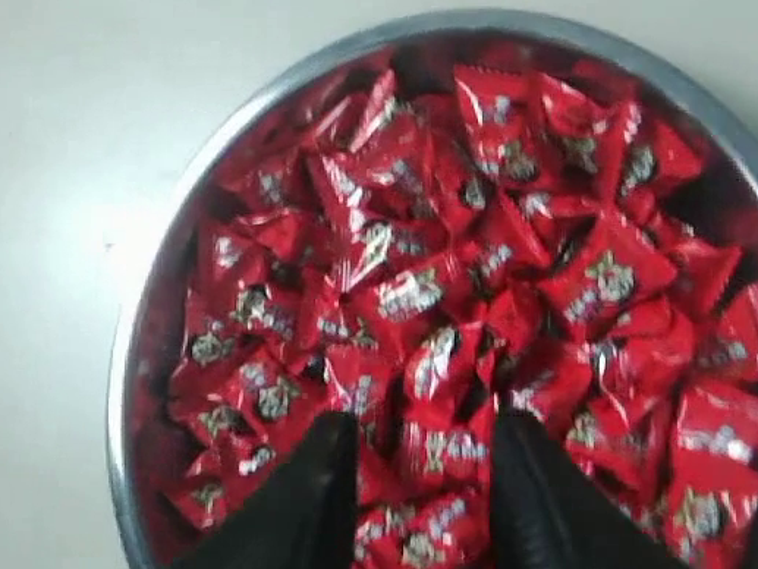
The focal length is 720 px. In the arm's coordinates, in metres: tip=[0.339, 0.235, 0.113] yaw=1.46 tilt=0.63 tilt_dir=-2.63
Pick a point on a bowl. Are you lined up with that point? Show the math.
Bowl: pixel (742, 204)
Going straight down, the gripper lands at: (562, 421)
Gap right in the image ≈ 0.054 m
Gap up in the image ≈ 0.063 m
Image right, in the arm's axes = (cos(yaw), sin(yaw)) = (cos(1.46), sin(1.46)) = (0.111, 0.994)
Image up, in the arm's axes = (-sin(yaw), cos(yaw)) = (-0.994, 0.111)
Move = gap right · image right + gap up · image up = 0.054 · (0.111, 0.994) + 0.063 · (-0.994, 0.111) = (-0.057, 0.061) m
Goal = tip + move = (0.339, 0.235) + (-0.057, 0.061) = (0.282, 0.296) m
Distance to move = √((-0.057)² + 0.061²) = 0.083 m
Lined up (within 0.02 m)? 0.083 ≥ 0.02, so no
